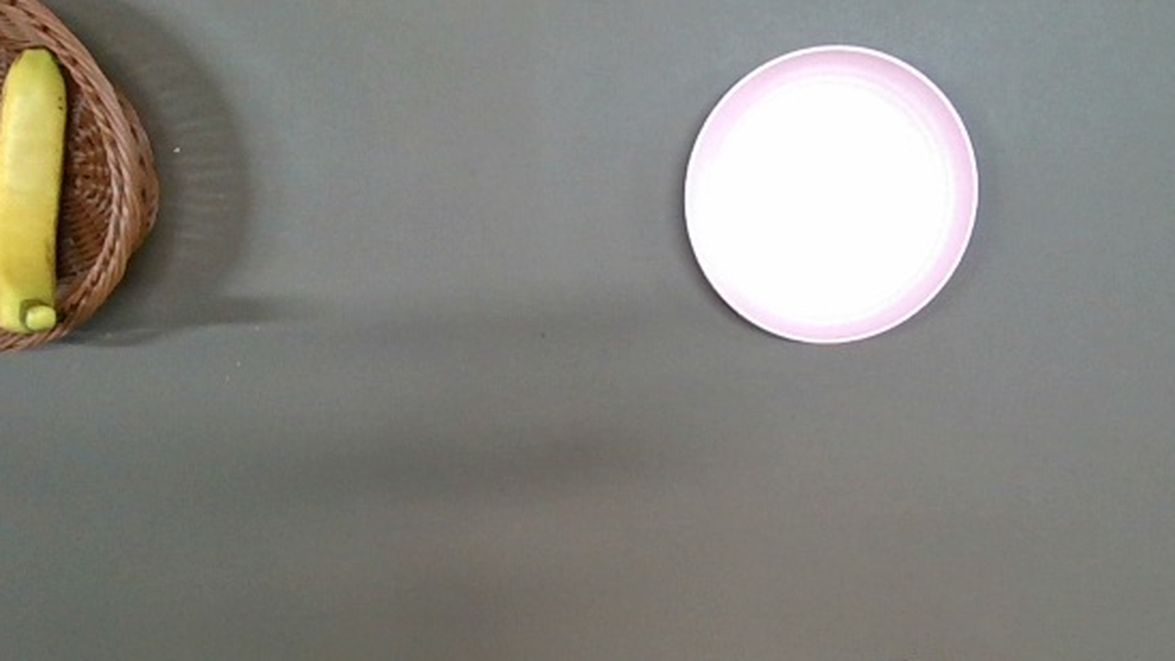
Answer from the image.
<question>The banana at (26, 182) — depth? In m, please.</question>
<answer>0.532 m</answer>
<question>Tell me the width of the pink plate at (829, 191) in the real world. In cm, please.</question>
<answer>19.9 cm</answer>
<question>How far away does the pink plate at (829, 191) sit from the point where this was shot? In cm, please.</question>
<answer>57.3 cm</answer>
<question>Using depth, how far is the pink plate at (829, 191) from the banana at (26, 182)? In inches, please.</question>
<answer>20.8 in</answer>
